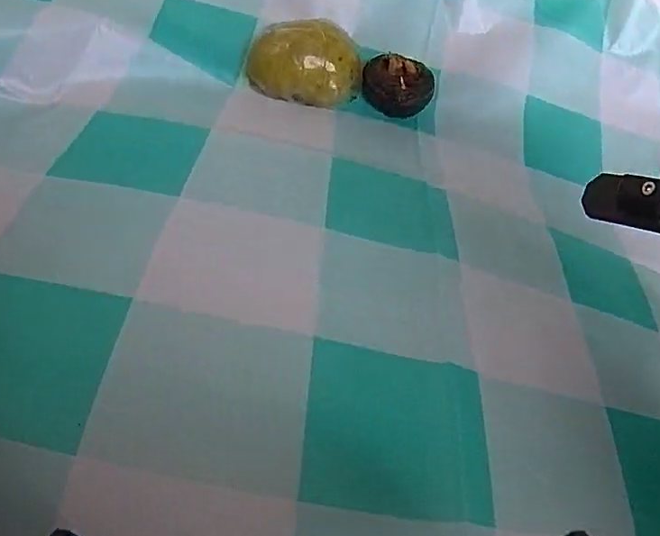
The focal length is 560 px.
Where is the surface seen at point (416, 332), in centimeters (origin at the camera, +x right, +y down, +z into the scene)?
(2.9, 2.2, 18.7)

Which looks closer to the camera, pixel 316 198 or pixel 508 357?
pixel 508 357

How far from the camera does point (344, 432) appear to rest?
0.489 ft

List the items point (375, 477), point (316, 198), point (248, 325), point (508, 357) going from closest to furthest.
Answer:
point (375, 477)
point (248, 325)
point (508, 357)
point (316, 198)

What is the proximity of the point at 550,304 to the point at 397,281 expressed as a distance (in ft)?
0.24

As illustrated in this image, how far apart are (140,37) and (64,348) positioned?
0.614ft

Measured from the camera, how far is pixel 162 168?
0.22 meters

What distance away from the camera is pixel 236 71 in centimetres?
30.0

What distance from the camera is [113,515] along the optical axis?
11.4 centimetres

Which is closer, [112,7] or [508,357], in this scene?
[508,357]

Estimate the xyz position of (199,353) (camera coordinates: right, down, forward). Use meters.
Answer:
(-0.038, 0.024, 0.157)

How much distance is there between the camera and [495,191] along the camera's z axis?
28.3cm

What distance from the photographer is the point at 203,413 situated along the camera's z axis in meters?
0.14

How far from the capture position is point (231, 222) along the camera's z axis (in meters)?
0.21

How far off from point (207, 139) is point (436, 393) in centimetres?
15.4

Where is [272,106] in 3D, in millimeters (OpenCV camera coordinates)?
(-30, -87, 287)

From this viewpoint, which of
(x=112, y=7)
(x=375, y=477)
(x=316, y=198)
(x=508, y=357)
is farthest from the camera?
(x=112, y=7)

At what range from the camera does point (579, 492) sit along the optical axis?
155mm

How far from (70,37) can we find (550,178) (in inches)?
10.80

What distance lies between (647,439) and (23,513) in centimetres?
21.1

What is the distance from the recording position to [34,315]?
0.15m
